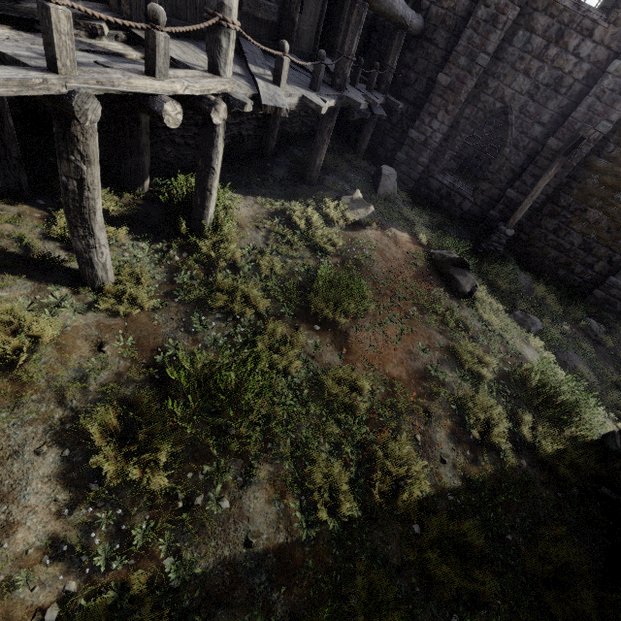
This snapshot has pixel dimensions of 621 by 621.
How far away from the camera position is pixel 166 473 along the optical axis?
3756 millimetres

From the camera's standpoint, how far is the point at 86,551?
3.22 meters

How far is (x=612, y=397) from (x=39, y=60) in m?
14.1

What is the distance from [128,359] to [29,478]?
1.71 metres

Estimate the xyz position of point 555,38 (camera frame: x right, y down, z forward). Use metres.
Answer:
(8.09, -8.98, 10.25)

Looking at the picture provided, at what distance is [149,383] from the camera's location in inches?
178

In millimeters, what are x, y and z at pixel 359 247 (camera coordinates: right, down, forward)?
(1302, -1663, 8250)

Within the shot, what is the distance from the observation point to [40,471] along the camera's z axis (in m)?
3.44

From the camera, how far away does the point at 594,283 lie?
1306 cm

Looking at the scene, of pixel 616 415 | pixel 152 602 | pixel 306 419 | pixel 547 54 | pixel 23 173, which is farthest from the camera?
pixel 547 54

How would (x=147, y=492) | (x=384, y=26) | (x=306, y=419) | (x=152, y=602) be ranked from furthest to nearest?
(x=384, y=26), (x=306, y=419), (x=147, y=492), (x=152, y=602)

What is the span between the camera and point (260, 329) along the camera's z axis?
18.6 ft

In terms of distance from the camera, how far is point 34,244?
501 centimetres

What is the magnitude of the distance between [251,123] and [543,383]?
33.9 feet

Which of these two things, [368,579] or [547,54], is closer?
[368,579]

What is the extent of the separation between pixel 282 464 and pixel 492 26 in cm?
1482

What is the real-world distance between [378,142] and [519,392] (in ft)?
40.0

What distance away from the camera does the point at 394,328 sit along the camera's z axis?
677 centimetres

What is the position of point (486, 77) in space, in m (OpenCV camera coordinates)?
(6.48, -8.58, 11.42)

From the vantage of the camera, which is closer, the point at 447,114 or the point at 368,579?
the point at 368,579

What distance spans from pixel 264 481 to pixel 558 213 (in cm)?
1480

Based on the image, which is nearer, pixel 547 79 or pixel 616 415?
pixel 616 415

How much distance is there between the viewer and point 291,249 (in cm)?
747
